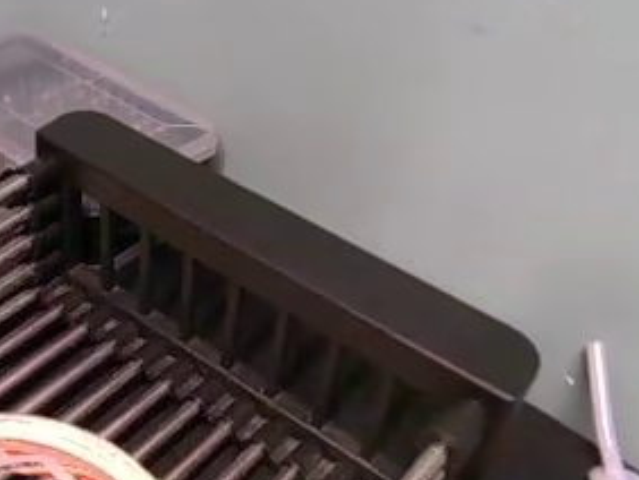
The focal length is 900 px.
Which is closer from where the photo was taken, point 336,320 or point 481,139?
point 336,320

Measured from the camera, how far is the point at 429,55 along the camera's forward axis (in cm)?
36.5

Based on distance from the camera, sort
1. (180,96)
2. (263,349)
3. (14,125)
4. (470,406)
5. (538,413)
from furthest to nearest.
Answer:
1. (180,96)
2. (14,125)
3. (538,413)
4. (263,349)
5. (470,406)

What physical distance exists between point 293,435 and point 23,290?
137 mm

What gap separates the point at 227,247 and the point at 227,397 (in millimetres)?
73

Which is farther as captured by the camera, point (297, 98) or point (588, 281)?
point (297, 98)

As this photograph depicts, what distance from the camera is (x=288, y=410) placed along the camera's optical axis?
1.145 feet

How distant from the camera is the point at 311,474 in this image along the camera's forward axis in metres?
0.340

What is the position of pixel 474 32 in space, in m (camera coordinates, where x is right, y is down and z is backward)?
(0.055, -0.076, -0.349)

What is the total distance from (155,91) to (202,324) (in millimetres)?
155

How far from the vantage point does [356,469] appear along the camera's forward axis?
13.41 inches

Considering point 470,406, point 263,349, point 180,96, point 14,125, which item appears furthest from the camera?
point 180,96

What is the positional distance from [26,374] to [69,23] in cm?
22.7

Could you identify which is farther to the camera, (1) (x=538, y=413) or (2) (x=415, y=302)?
(1) (x=538, y=413)

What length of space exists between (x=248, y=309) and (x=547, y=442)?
5.38 inches

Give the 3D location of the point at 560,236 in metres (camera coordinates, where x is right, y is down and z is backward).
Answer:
(0.091, 0.000, -0.365)

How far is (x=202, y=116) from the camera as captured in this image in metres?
0.457

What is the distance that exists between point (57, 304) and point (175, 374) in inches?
2.60

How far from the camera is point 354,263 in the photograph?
0.316 m

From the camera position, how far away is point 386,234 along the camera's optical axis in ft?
1.369

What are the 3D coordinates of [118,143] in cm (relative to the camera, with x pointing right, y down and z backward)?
(-8.1, -3.9, -35.8)

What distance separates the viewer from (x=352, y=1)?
0.375 m

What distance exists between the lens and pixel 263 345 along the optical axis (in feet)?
1.169
